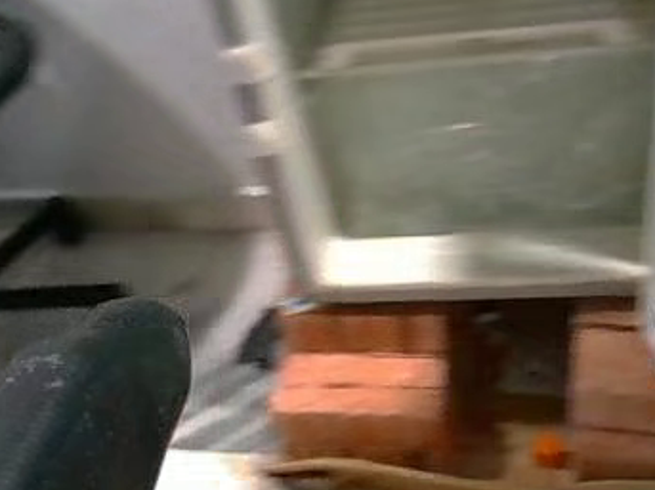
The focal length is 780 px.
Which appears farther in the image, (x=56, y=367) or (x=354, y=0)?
(x=354, y=0)

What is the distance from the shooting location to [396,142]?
2.741ft

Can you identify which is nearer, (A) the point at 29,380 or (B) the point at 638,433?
(A) the point at 29,380

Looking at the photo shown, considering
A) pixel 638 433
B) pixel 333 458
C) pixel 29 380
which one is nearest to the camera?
pixel 29 380

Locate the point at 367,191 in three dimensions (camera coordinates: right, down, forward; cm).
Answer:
(4.6, -5.8, 87.4)

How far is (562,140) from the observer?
0.806m

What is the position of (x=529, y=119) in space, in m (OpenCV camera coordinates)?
(0.210, -0.130, 0.801)

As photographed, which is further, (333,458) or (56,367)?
(333,458)

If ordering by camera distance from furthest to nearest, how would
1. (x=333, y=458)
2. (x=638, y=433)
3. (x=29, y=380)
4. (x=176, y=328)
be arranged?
(x=333, y=458) > (x=638, y=433) > (x=176, y=328) > (x=29, y=380)

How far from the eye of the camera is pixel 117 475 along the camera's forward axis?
0.251 feet

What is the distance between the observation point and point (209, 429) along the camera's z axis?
3.392ft

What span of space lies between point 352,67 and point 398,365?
0.336 m

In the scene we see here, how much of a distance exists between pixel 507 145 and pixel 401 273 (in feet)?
0.582

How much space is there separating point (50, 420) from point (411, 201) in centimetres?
81.4

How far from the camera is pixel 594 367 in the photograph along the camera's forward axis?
2.527 feet

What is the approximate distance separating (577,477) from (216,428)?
47.8cm

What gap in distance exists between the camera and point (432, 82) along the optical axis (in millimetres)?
793

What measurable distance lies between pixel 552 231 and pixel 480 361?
225 mm

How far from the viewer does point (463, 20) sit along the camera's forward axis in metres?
0.787

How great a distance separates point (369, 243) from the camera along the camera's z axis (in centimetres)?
89.9

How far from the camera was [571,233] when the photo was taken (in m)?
0.840

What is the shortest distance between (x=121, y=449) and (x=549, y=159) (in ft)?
2.602

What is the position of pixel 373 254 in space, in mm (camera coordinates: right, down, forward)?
(53, 12, 884)
